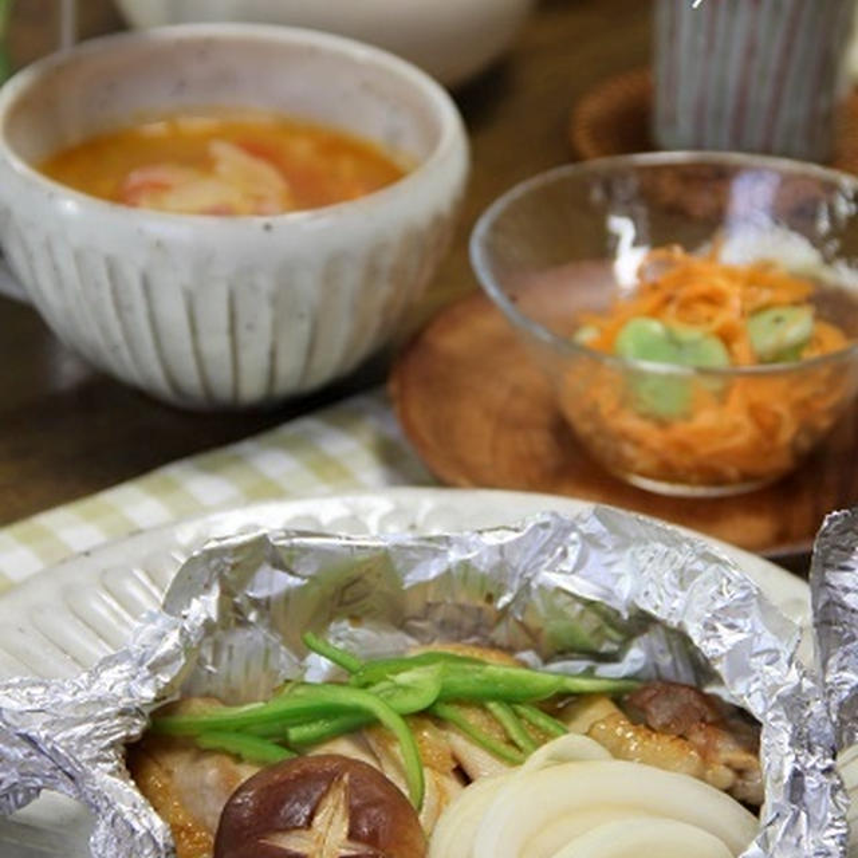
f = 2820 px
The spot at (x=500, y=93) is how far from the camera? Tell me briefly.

The camera is separated from the spot at (x=500, y=93) by 100.1 centimetres.

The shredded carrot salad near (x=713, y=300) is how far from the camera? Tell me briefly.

The camera is separated from the shredded carrot salad near (x=713, y=300) by 78.0 centimetres.

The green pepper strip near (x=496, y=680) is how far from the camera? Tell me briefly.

The camera is separated from the green pepper strip near (x=496, y=680) by 63.1 centimetres.

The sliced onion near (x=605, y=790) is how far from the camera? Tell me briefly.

The camera is separated from the sliced onion near (x=605, y=790) by 59.9 centimetres.

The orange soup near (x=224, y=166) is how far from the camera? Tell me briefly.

The camera is separated from the orange soup near (x=224, y=166) by 80.1 centimetres.

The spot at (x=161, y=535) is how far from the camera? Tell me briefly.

The camera is separated from the spot at (x=161, y=535) by 68.7 centimetres.

